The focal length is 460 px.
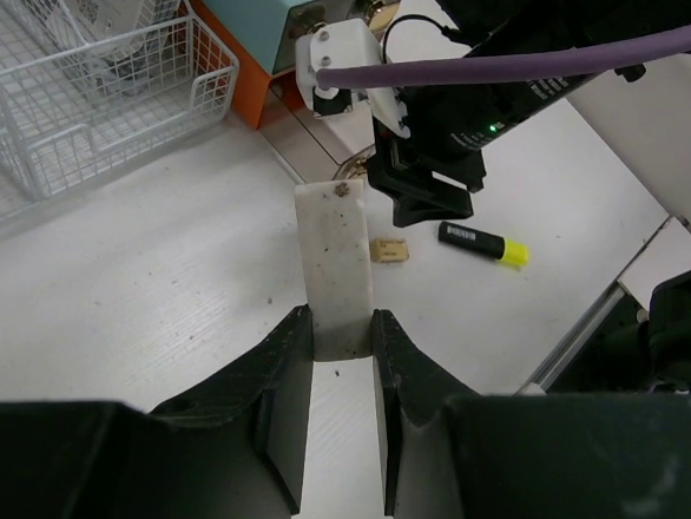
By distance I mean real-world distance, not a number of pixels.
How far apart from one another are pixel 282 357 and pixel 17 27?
490mm

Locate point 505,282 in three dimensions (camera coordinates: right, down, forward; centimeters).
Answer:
(17.4, 2.5, 49.6)

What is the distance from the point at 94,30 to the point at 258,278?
0.865 ft

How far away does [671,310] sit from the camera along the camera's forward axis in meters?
0.393

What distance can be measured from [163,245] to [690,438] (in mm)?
398

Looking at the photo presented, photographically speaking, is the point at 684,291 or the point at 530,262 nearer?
the point at 684,291

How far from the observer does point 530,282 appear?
20.00 inches

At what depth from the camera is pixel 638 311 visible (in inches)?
21.22

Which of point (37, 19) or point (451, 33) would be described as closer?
point (451, 33)

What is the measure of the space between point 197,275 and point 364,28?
0.757ft

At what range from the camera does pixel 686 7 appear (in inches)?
7.49

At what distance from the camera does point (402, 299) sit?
17.47 inches

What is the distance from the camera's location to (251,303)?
15.44 inches

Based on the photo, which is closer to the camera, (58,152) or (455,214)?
(455,214)

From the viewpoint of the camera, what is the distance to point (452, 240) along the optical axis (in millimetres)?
484

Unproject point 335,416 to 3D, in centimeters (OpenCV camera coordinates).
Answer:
(-0.8, 12.9, 37.5)

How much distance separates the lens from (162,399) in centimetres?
33.9
